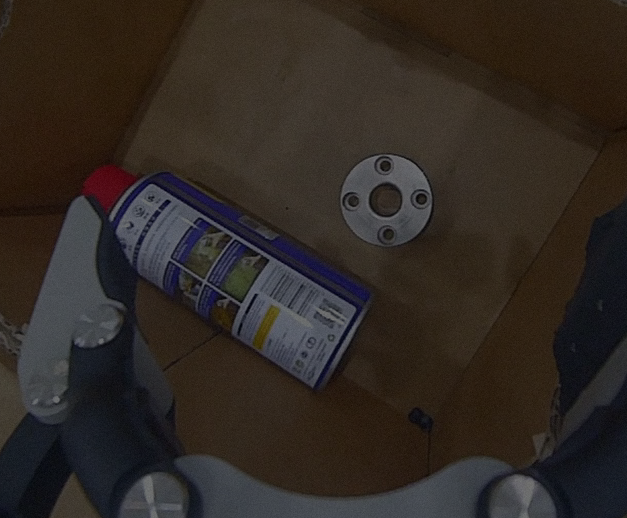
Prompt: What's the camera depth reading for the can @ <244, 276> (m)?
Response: 0.278 m

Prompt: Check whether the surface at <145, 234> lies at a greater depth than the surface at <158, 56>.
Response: no

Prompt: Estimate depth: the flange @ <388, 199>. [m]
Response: 0.301 m

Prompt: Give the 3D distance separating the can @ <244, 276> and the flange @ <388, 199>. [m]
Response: 0.098 m

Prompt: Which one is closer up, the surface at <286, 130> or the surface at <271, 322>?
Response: the surface at <271, 322>

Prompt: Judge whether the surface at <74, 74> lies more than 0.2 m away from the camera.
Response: yes

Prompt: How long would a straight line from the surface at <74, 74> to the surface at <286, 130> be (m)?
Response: 0.131 m

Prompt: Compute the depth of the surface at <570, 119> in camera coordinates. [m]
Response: 0.273 m

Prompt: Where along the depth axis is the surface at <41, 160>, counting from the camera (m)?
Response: 0.304 m

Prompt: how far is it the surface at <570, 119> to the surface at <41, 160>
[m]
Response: 0.324 m

